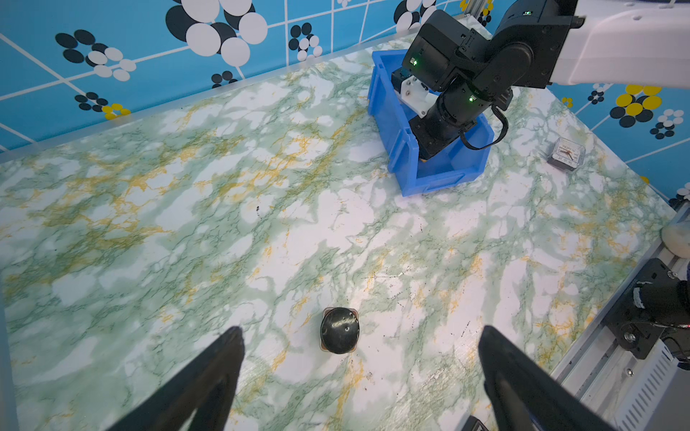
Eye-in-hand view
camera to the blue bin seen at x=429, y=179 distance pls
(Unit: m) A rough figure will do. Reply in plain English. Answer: From where the picture was taken, the blue bin seen at x=429, y=179 is about 0.42 m away.
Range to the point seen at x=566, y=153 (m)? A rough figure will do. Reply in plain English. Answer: From the lens, the point seen at x=566, y=153 is about 0.54 m away.
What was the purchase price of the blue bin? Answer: The price of the blue bin cannot be determined from the photograph.
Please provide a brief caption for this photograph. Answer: Robot arm reaching into a blue bin on a marbled surface
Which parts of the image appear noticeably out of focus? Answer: The dark gripper fingers at the bottom edge appear blurred.
